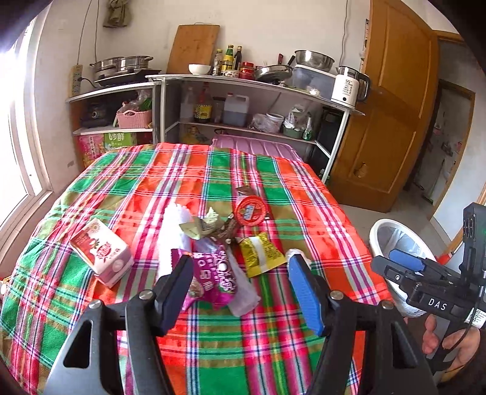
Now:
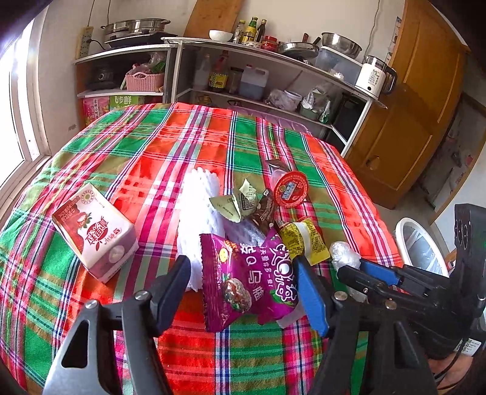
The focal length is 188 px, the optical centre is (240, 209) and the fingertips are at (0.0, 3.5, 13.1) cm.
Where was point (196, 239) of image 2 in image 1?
[169, 253]
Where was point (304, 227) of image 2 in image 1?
[257, 240]
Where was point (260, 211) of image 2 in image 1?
[220, 231]
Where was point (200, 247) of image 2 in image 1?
[170, 257]
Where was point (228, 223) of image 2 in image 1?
[194, 241]
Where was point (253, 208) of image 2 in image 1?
[211, 228]
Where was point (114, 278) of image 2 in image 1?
[117, 285]
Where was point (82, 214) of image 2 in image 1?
[92, 240]
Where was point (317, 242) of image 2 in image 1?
[271, 251]
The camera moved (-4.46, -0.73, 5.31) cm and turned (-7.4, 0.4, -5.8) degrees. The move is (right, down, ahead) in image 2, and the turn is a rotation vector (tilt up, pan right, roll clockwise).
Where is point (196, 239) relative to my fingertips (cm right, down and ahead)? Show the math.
Same point in image 1: (169, 253)
Lens distortion: too large to triangulate
Depth by eye ≈ 12.7 cm
Right of the camera = (x − centre x) × depth ÷ focal length = (196 − 240) × 12.7 ÷ 188 = -3.0 cm
Down from the camera = (y − centre y) × depth ÷ focal length = (239 − 209) × 12.7 ÷ 188 = 2.0 cm
Offset = (right, down, depth) − fingertips = (-3.0, 2.0, 12.7) − (0.0, 3.5, 13.1) = (-3.0, -1.5, -0.4) cm
Is that point where the fingertips would close? maybe
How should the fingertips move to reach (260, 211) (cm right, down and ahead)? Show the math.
Same point in image 1: (220, 231)
Lens distortion: small
With the camera's turn undone = (220, 231) rotated by (7.4, -0.4, 5.8) degrees = (218, 204)
Parallax in x = 218 − 260 = -42 px
Pixels from centre = 218 − 240 = -22 px
Depth = (focal length × move right − pixels from centre × move ahead) ÷ parallax = (188 × (-4.46) − (-22) × 5.31) ÷ (-42) = (-838.48 − (-116.82)) ÷ (-42) = -721.66 ÷ (-42) = 17.2 cm
Right of the camera = (x − centre x) × depth ÷ focal length = (260 − 240) × 17.2 ÷ 188 = 1.8 cm
Down from the camera = (y − centre y) × depth ÷ focal length = (211 − 209) × 17.2 ÷ 188 = 0.2 cm
Offset = (right, down, depth) − fingertips = (1.8, 0.2, 17.2) − (0.0, 3.5, 13.1) = (1.8, -3.3, 4.1) cm
Is that point where the fingertips would close? no
